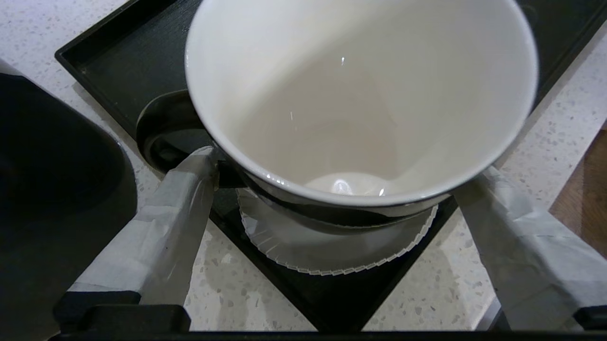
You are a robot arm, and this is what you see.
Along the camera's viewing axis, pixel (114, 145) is 18.8 cm out.
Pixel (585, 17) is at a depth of 20.6 cm.
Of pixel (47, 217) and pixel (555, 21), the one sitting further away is pixel (555, 21).
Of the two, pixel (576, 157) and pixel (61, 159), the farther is pixel (576, 157).
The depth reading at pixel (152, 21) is 23.0 cm.
